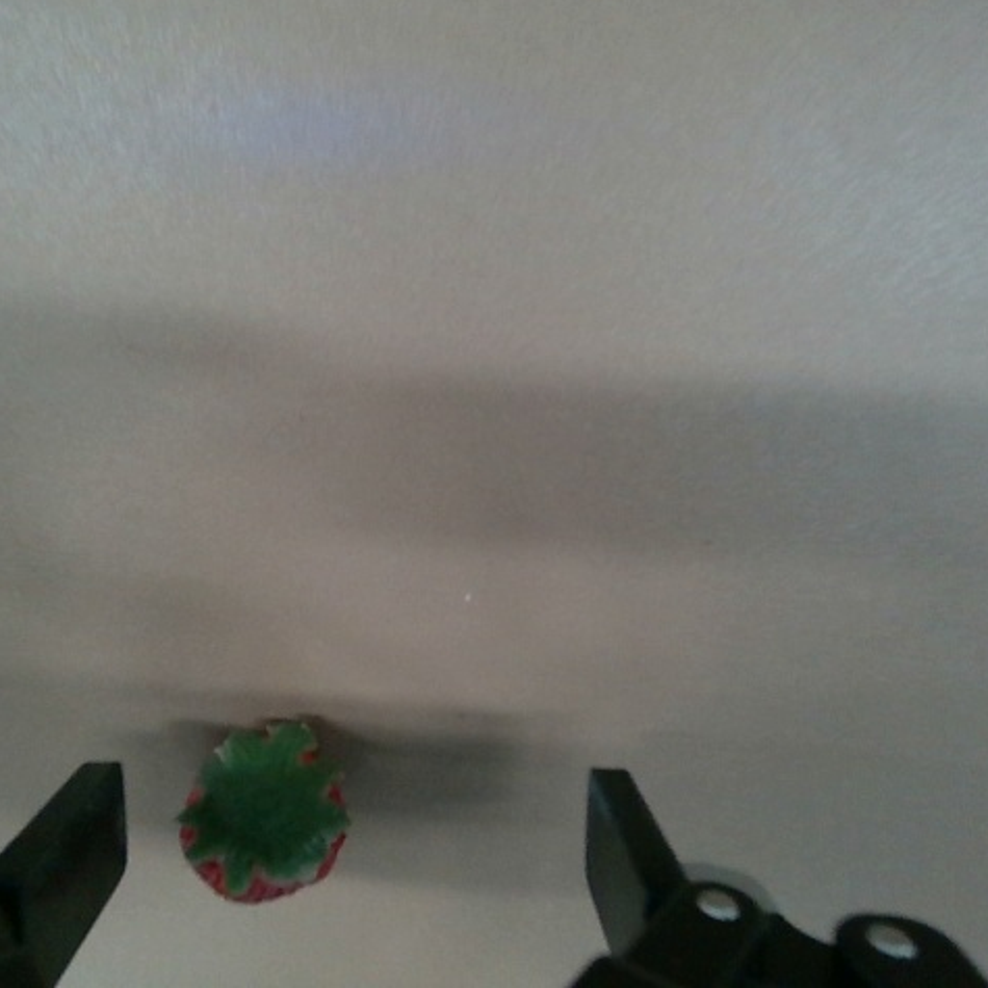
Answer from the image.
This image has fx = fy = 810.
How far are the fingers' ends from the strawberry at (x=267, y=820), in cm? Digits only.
2.2
